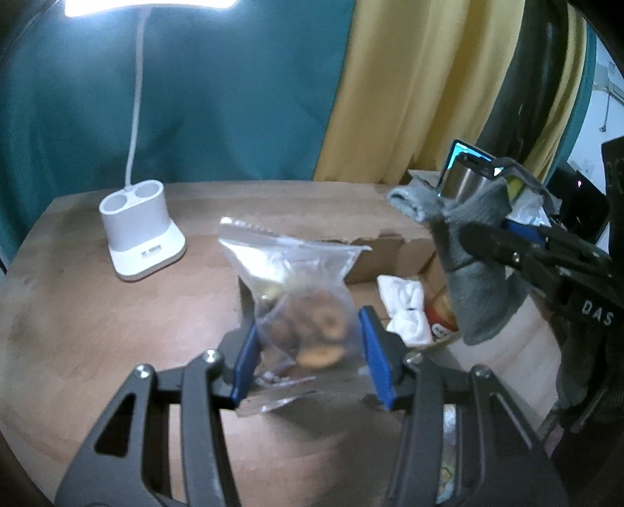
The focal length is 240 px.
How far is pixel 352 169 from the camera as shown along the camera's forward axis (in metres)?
0.488

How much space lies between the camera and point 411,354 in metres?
0.078

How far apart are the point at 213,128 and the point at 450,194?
1.395 feet

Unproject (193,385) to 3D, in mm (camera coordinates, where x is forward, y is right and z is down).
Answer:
(60, -37, 42)

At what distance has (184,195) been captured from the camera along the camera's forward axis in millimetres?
368

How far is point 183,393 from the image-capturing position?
56mm

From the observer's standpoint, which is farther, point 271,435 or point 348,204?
point 348,204

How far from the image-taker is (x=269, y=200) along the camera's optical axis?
15.90 inches

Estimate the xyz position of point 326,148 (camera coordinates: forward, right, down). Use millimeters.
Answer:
(434, 31, -202)

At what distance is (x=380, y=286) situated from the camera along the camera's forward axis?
0.883 ft

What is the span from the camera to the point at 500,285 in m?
0.111

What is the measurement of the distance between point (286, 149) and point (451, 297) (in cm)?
38.4

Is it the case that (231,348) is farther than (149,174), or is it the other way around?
(149,174)

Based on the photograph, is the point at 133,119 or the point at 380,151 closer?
the point at 133,119

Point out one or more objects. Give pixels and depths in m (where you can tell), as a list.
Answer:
- open cardboard box (394,254): 0.269 m
- wooden table (98,332)
- jar (443,312): 0.219 m

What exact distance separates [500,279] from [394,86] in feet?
1.302

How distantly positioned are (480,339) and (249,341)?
13.6 centimetres

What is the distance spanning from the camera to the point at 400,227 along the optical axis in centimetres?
41.4
